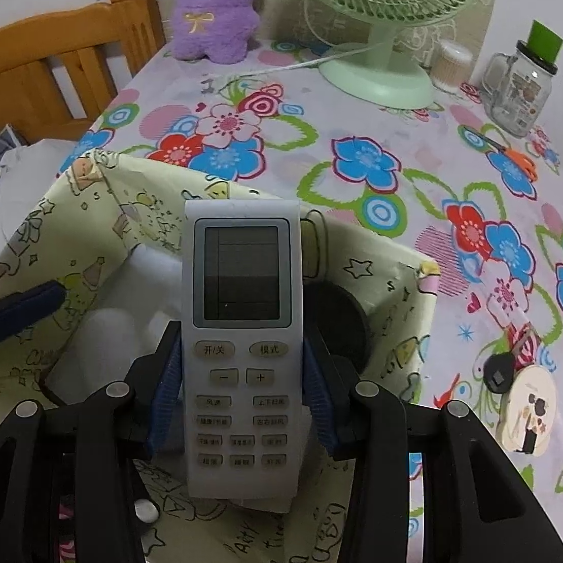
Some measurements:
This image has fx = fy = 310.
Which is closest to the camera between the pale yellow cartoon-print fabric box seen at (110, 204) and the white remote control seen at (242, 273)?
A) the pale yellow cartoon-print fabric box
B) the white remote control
B
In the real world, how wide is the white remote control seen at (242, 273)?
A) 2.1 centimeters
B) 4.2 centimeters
B
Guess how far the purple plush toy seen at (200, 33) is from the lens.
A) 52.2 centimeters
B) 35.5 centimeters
B
